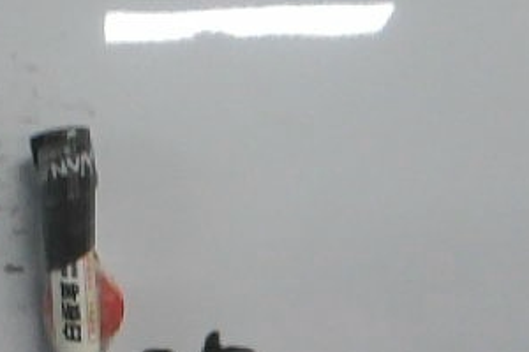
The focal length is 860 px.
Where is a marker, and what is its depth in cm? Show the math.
Location: (62, 150)
Edges: (48, 291), (98, 286)
Size in pixels = sqrt((98 - 48)^2 + (291 - 286)^2) = 50 px
Physical size ≈ 1.7 cm
Depth = focal length * physical size / size in pixels = 860 * 1.7 / 50 = 29.2 cm
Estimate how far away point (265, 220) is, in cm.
33.3
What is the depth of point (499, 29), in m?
0.34
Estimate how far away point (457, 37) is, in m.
0.33
